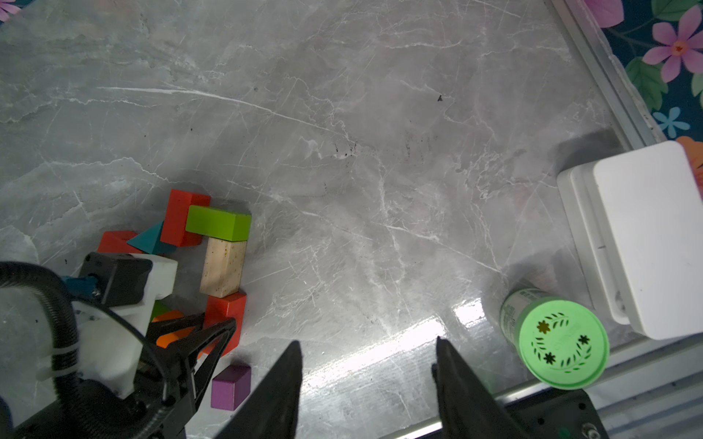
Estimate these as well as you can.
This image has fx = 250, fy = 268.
Which one is less deep in the scene, the spot at (x=143, y=390) or the spot at (x=406, y=75)?
Answer:
the spot at (x=143, y=390)
Find the depth of the bare counter @ (x=380, y=152).
Answer:
28.5 centimeters
For this image, determine the depth of the teal triangle @ (x=150, y=237).
Answer:
29.3 centimeters
How far away from the viewer does the spot at (x=639, y=414) sit?
Answer:
23.8 centimeters
How far does the spot at (x=494, y=164) lie from the point of view of this shot?
Answer:
26.5 centimeters
what depth is the spot at (x=530, y=280) at
Answer:
25.5 centimeters
For the log: distance between the bare counter @ (x=380, y=152) and the spot at (x=143, y=390)?
Answer:
28.7 centimeters
